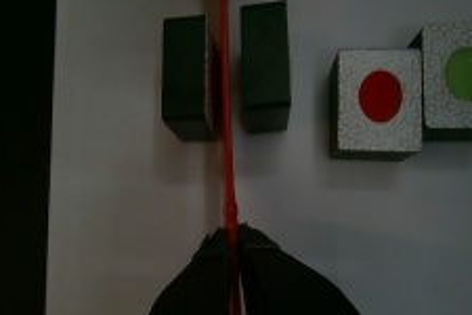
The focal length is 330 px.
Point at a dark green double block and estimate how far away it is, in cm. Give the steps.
Position in the image: (263, 26)
Endpoints: (242, 67), (288, 67)
Apparent size = 288 - 242 = 46 px
Real size ≈ 1.7 cm
Distance = focal length · real size / apparent size = 330 · 1.7 / 46 = 12.2 cm
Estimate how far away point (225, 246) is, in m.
0.115
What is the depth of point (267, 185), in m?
0.154
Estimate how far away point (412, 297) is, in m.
0.144
